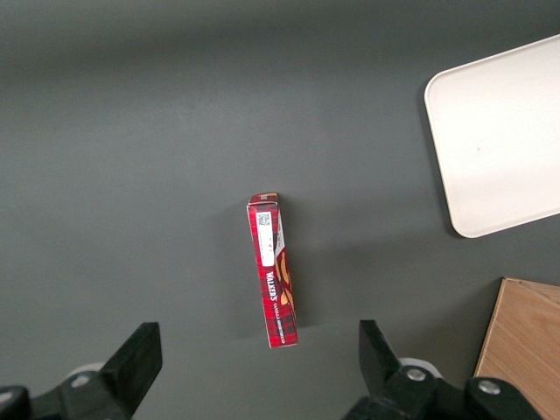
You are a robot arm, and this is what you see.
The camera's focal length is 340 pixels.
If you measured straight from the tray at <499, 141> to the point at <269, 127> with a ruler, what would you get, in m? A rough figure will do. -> 0.36 metres
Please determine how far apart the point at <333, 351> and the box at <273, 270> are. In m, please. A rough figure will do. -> 0.24 metres
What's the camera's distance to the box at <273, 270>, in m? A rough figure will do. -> 0.46 metres
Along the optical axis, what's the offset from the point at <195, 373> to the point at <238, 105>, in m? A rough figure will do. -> -0.08 metres
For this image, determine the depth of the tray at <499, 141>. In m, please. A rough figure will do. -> 0.53 metres
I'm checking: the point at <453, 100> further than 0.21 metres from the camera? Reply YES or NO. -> YES
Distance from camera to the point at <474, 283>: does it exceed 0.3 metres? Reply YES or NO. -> YES
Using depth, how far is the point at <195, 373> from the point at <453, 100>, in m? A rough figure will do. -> 0.63 metres
